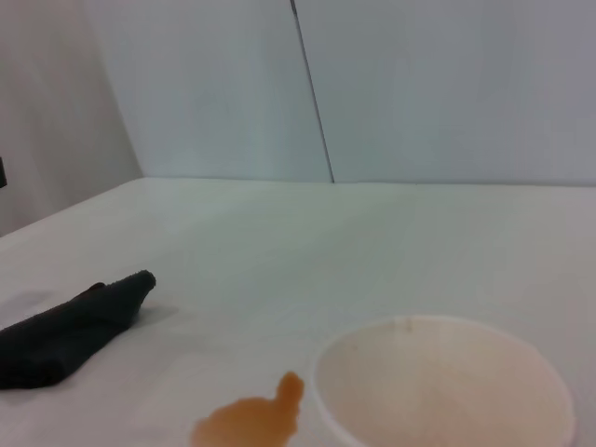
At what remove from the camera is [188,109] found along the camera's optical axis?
2.415ft

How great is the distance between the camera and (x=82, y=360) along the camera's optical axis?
381mm

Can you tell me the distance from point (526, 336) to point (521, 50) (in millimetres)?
239

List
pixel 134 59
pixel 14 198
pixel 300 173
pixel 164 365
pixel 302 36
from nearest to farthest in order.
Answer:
pixel 164 365 → pixel 302 36 → pixel 300 173 → pixel 134 59 → pixel 14 198

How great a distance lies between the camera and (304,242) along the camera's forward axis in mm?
491

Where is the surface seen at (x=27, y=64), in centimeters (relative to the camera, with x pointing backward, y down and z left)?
(-137.8, -39.0, 66.8)

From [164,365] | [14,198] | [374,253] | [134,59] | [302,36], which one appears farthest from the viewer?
[14,198]

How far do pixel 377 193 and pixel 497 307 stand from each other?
247 millimetres

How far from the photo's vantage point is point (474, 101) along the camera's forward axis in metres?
0.476

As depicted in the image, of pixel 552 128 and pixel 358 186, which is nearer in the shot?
pixel 552 128

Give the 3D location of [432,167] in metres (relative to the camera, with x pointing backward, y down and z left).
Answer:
(-0.531, -0.055, -0.121)

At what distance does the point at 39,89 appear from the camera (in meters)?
1.393

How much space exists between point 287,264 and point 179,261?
122mm

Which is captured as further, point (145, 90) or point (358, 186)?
point (145, 90)

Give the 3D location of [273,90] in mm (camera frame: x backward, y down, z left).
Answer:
(-624, -149, 34)

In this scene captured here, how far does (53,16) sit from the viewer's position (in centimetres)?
123.7

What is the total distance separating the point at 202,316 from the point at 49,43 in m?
1.119

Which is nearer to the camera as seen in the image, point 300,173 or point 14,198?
point 300,173

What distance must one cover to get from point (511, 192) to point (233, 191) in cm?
34.0

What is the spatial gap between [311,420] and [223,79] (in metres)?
0.487

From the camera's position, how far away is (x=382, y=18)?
498 mm

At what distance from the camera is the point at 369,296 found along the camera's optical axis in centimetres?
37.5

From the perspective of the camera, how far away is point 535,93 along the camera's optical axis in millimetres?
440
